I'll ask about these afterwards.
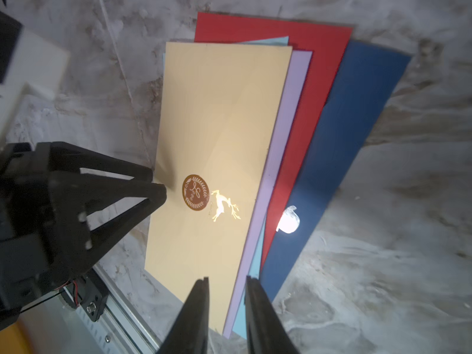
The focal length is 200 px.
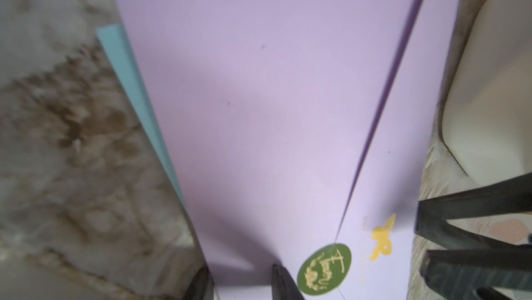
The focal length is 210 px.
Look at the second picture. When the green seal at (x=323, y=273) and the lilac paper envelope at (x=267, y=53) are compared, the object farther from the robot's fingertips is the lilac paper envelope.
